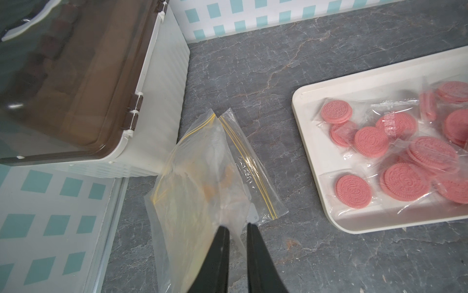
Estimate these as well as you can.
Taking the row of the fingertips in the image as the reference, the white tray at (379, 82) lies above it.
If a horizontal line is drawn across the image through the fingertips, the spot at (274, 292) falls below it.
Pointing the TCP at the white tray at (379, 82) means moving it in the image up.
